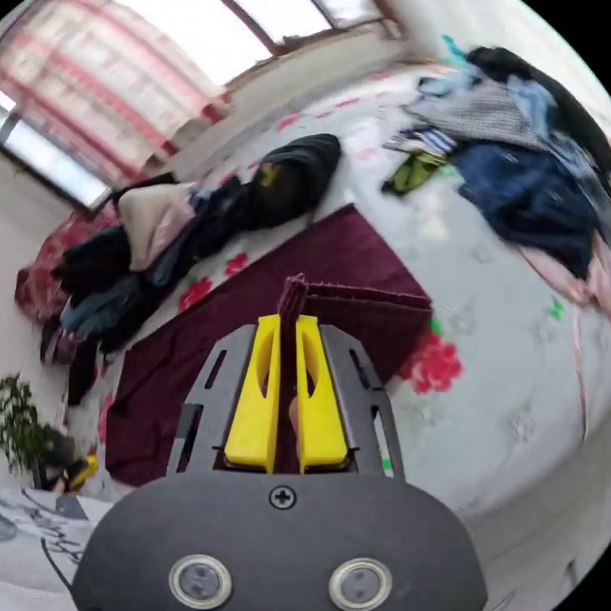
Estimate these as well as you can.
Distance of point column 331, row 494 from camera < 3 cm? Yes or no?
No.
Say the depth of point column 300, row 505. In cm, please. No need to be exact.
4 cm.
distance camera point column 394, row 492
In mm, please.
42 mm.
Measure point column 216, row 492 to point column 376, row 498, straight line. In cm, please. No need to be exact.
4 cm.
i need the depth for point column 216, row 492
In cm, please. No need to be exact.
4 cm.
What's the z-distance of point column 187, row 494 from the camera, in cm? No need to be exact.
4 cm.
